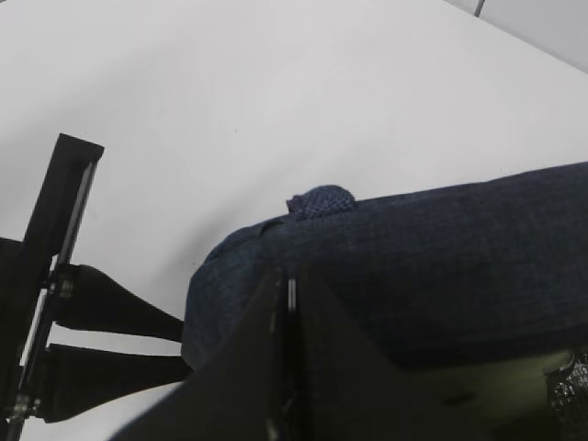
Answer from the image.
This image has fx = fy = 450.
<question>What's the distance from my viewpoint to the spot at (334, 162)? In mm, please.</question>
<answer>396mm.</answer>
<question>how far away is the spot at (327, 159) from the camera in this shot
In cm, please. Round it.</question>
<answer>40cm.</answer>
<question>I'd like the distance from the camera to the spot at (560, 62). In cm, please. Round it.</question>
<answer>45cm.</answer>
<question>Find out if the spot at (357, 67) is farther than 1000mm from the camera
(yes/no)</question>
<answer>No.</answer>
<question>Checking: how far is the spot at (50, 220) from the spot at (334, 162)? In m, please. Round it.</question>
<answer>0.26m.</answer>
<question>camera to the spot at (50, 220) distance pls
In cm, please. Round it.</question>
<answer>17cm.</answer>
